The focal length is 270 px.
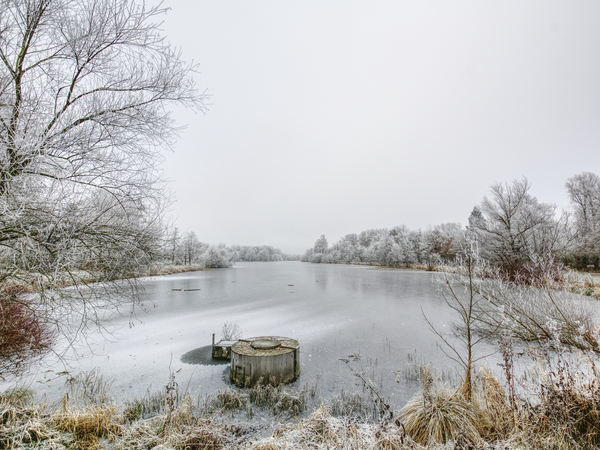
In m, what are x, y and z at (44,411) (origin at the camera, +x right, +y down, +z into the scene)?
(-3.50, 2.57, 3.79)

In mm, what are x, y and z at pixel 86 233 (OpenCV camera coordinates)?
(-2866, 118, 3691)

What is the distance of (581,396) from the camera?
10.6 feet

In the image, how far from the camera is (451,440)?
3079mm

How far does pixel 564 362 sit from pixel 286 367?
441 cm

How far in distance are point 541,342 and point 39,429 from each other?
9494 mm

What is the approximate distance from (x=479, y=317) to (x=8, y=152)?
39.8ft

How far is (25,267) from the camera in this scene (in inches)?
136

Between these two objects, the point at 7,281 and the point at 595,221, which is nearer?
the point at 7,281

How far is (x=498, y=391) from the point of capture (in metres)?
3.67

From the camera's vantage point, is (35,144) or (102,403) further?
(102,403)

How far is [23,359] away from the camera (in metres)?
5.70

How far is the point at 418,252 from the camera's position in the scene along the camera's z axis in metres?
51.1

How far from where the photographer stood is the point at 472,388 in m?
3.73

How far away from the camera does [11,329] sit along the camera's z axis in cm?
535

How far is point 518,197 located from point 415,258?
3078 centimetres

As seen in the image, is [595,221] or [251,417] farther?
[595,221]

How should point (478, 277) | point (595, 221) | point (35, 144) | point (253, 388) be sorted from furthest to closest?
point (595, 221)
point (478, 277)
point (253, 388)
point (35, 144)

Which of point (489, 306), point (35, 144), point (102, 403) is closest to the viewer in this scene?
point (35, 144)

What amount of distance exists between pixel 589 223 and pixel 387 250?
32.9 metres

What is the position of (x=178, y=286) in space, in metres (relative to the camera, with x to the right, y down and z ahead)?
(-9.82, 5.08, 22.12)

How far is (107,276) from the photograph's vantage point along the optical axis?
4.58m

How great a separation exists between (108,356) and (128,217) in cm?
508
